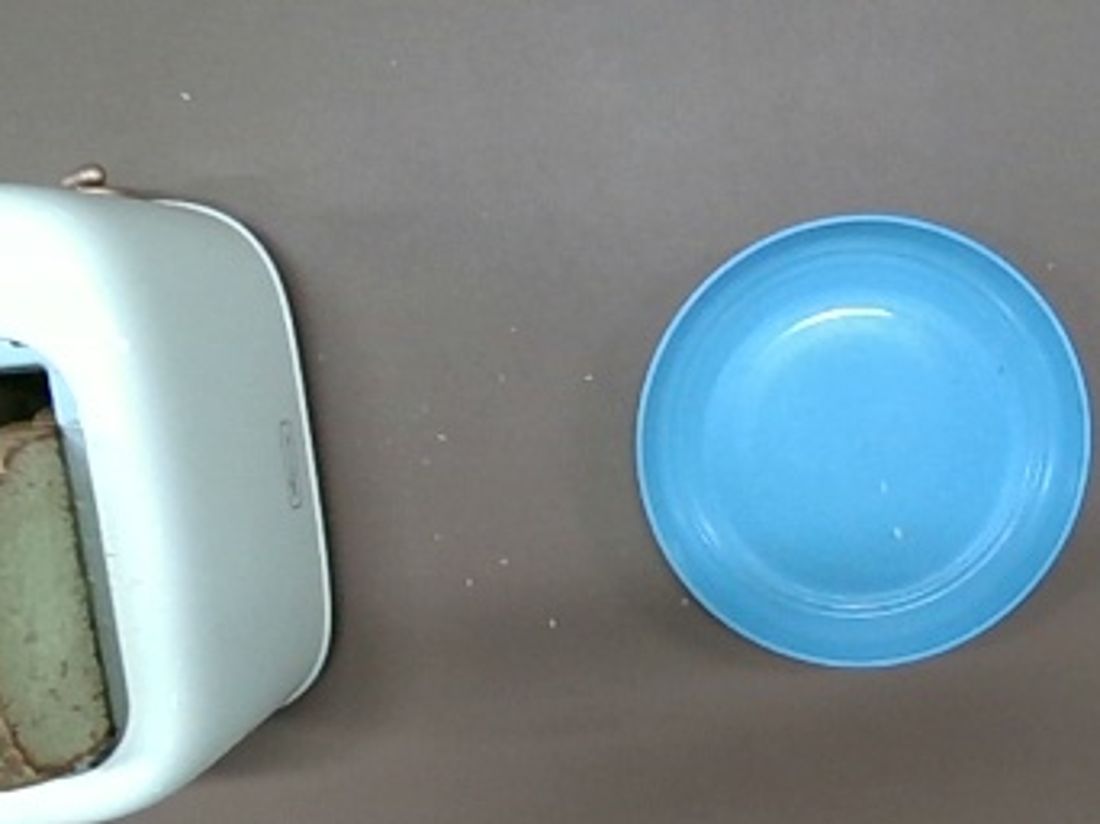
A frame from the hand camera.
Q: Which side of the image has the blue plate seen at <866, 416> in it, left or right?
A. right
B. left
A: A. right
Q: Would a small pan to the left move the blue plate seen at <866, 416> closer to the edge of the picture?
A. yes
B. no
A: A. yes
